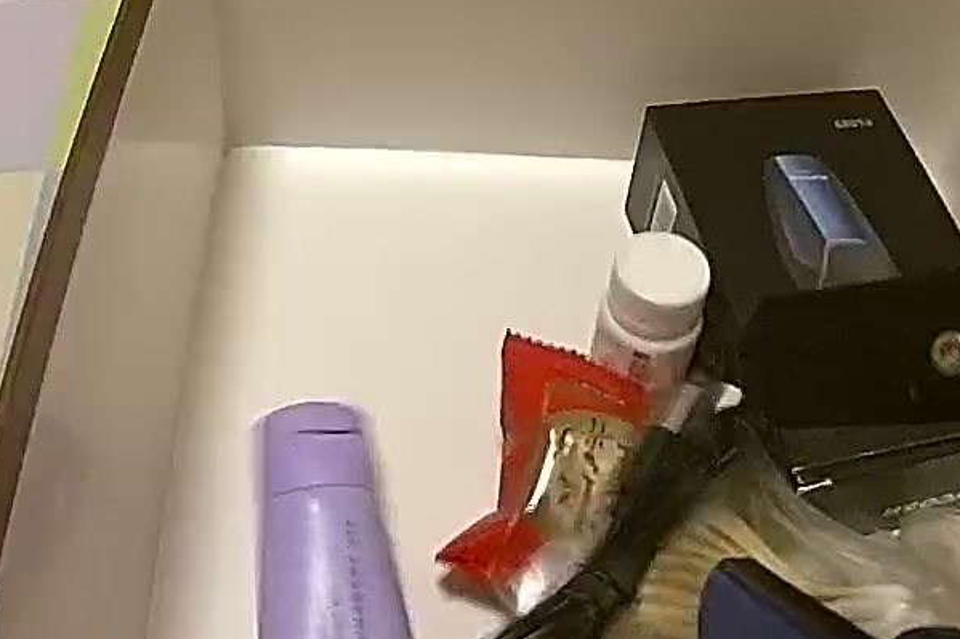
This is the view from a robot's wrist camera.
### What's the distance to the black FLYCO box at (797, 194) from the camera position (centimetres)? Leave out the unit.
30.7

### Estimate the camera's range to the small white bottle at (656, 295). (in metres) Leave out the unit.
0.283

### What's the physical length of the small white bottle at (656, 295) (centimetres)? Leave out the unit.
3.8

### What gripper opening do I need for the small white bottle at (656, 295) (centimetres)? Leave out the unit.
2.5

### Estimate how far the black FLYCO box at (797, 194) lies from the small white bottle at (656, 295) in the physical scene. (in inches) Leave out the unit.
2.3

